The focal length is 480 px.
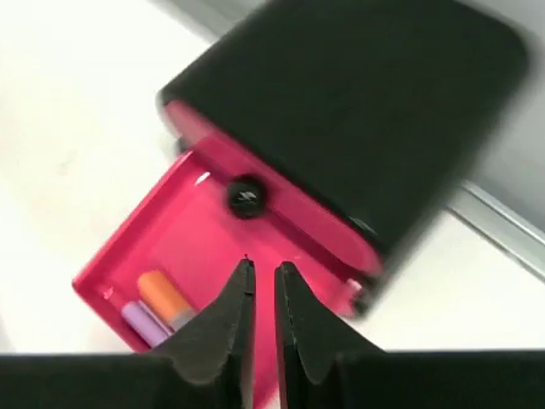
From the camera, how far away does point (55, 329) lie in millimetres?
423

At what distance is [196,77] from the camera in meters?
0.310

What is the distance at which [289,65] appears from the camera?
30.8 cm

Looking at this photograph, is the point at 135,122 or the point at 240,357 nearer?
the point at 240,357

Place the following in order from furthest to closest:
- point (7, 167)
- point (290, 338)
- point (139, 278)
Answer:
point (7, 167), point (139, 278), point (290, 338)

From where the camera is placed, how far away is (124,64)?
0.557m

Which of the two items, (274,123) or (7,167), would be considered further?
(7,167)

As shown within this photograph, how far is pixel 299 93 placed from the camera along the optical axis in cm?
29.8

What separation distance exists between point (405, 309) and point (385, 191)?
19.0cm

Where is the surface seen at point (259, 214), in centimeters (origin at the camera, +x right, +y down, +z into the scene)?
(-0.8, 0.6, 29.9)

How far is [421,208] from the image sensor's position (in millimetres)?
270

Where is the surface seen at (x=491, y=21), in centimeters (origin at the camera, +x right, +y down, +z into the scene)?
(14.6, -12.2, 31.5)

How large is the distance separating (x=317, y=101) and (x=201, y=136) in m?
0.081

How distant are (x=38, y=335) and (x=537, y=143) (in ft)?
1.509

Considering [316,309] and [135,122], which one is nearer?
[316,309]

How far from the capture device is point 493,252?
0.441 m

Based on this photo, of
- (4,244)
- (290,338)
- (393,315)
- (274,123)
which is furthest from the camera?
(4,244)

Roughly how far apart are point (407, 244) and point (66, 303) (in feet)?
1.028

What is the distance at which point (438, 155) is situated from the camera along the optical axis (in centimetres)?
27.6

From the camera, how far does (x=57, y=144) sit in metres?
0.510

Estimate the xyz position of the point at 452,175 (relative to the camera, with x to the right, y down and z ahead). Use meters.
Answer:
(0.106, -0.017, 0.281)

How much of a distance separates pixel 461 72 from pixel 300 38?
4.16 inches

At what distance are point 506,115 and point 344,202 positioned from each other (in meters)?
0.127
